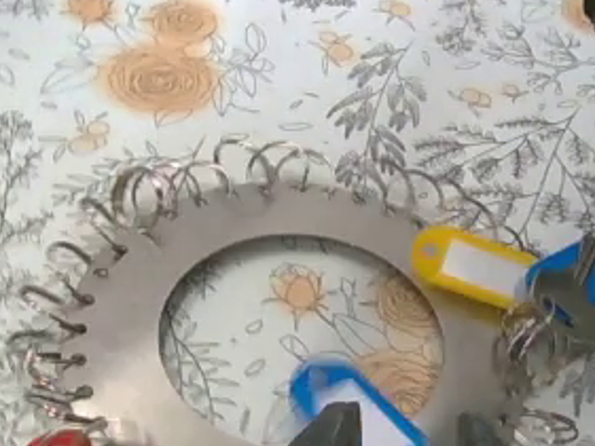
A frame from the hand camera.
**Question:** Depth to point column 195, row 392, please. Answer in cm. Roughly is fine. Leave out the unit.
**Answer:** 25

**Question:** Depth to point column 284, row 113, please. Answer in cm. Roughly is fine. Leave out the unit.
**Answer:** 34

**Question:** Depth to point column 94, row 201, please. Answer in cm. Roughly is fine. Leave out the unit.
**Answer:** 30

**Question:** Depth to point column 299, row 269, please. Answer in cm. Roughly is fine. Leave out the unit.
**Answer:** 28

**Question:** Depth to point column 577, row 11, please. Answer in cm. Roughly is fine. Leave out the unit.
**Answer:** 42

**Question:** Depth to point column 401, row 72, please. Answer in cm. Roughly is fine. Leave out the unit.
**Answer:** 37

